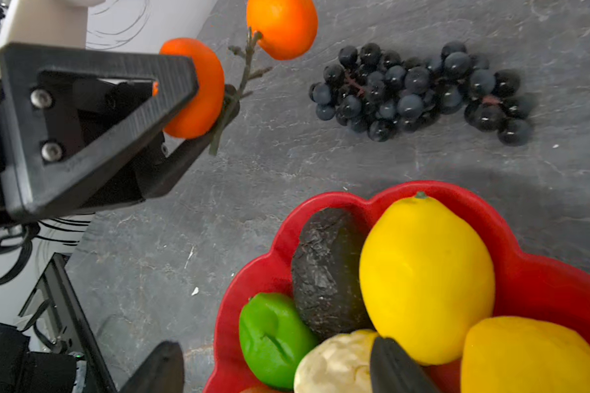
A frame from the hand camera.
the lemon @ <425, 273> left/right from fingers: 0.073 m to the right
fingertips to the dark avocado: 0.116 m
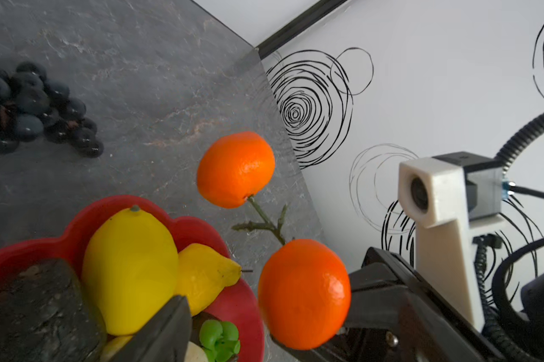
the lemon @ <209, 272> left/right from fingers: 0.076 m to the left
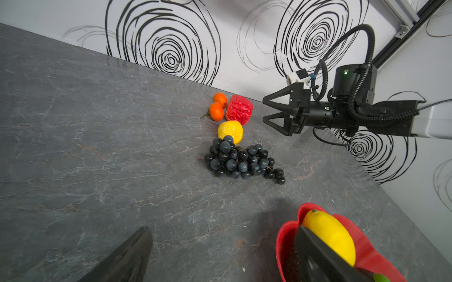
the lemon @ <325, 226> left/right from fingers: 0.143 m to the right
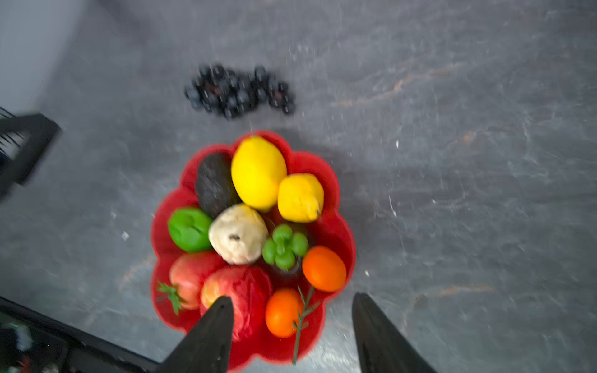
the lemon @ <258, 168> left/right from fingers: 0.041 m to the left
